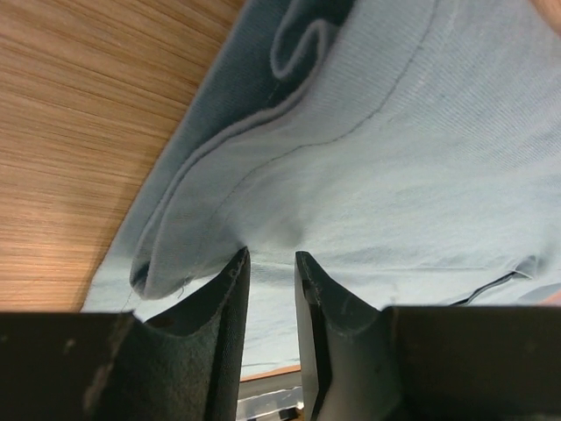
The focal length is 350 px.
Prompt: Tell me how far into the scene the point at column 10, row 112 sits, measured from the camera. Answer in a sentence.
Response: The camera is separated from the point at column 10, row 112 by 72 mm.

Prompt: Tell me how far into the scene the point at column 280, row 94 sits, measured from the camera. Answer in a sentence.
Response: The camera is separated from the point at column 280, row 94 by 88 mm.

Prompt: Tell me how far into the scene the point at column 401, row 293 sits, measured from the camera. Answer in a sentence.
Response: The camera is separated from the point at column 401, row 293 by 275 mm.

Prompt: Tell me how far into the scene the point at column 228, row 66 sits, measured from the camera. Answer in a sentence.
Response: The camera is separated from the point at column 228, row 66 by 78 mm.

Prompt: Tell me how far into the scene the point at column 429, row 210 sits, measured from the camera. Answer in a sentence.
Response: The camera is separated from the point at column 429, row 210 by 171 mm.

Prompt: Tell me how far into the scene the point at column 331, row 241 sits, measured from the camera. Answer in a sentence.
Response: The camera is separated from the point at column 331, row 241 by 168 mm.

